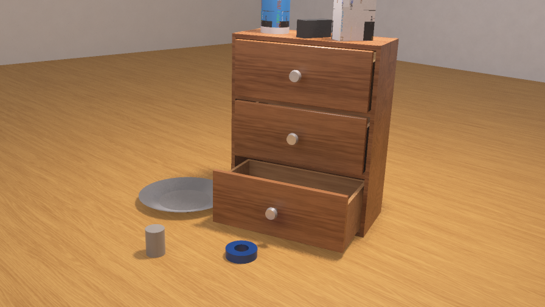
Question: Tell me by how much the plate at (179, 194) is farther from the camera than the cylinder at (155, 240). [centimetres]
Answer: Relative to the camera, the plate at (179, 194) is deeper than the cylinder at (155, 240) by 33 centimeters.

Question: Tell me by how much the point at (135, 129) is farther from the camera than the point at (352, 207). [centimetres]
Answer: Relative to the camera, the point at (135, 129) is deeper than the point at (352, 207) by 86 centimeters.

Question: What's the camera's distance to the block at (314, 28), in centimetres?
Answer: The depth of the block at (314, 28) is 123 centimeters.

